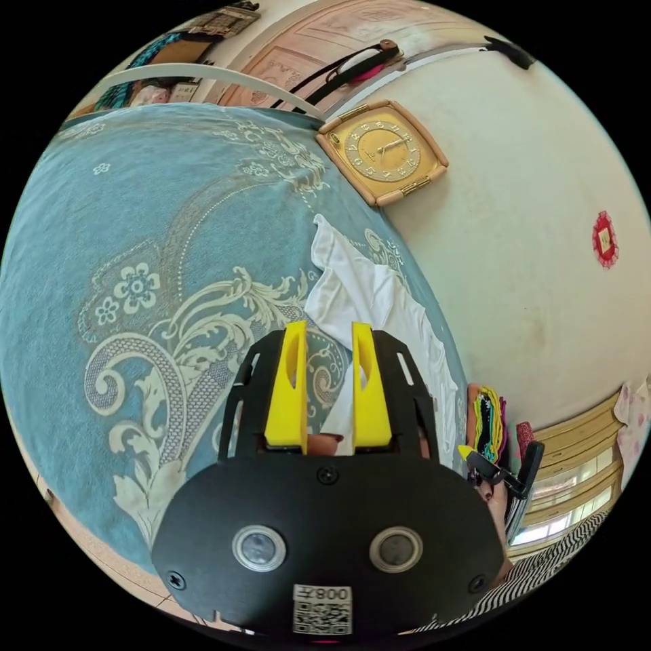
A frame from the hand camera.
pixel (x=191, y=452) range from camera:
5.2 inches
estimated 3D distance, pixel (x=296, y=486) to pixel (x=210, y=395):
6.5 inches
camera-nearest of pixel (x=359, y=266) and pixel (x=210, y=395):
Pixel (x=210, y=395)
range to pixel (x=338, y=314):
14.0 inches
